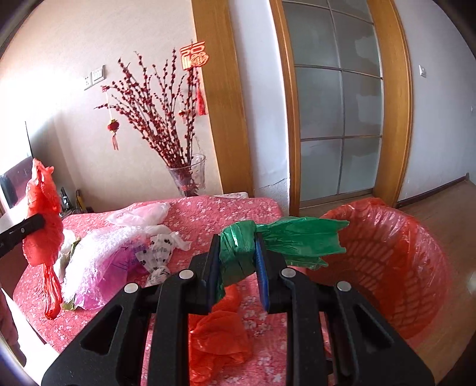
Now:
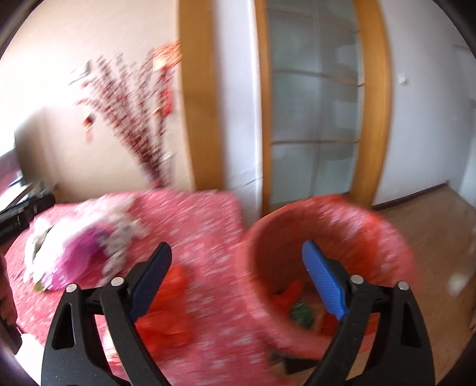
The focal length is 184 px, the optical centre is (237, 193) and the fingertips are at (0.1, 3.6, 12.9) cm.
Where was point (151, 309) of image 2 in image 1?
[204, 331]
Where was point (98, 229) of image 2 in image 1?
[134, 243]
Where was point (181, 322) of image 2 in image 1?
[238, 340]
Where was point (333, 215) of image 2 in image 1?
[372, 219]
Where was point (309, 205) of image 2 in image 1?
[351, 209]
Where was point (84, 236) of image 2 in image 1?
[120, 251]
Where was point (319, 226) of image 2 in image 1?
[359, 230]
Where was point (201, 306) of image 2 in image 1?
[257, 323]
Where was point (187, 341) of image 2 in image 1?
[245, 359]
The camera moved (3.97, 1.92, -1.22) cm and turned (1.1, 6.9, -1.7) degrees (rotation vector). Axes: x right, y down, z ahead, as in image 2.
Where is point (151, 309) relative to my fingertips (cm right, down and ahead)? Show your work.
Same point in image 1: (204, 331)
Lens distortion: too large to triangulate
Estimated depth ≈ 15.3 cm
Right of the camera ≈ -9.3 cm
Down from the camera ≈ 12.6 cm
Offset = (right, down, depth) - fingertips = (-9.3, 12.6, 15.3) - (0.1, 3.6, 12.9) = (-9.4, 9.0, 2.4) cm
Would the fingertips close on that exact spot? no
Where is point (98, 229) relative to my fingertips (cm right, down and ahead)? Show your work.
Same point in image 1: (134, 243)
Lens distortion: significant, but it mostly cancels in the depth
Without the rotation = (134, 243) rotated by (-1.1, -6.9, 1.7) degrees = (100, 247)
Parallax in y = 247 - 229 = 18 px
Pixels from centre = 247 - 193 = 54 px
Depth = (focal length * move down - pixels from centre * move ahead) / parallax = (184 * 1.92 - 54 * (-1.22)) / 18 = (353.28 - (-65.88)) / 18 = 419.16 / 18 = 23.3 cm
Right of the camera ≈ -22.8 cm
Down from the camera ≈ 6.0 cm
Offset = (right, down, depth) - fingertips = (-22.8, 6.0, 23.3) - (0.1, 3.6, 12.9) = (-22.9, 2.4, 10.4) cm
Would the fingertips close on that exact spot? no
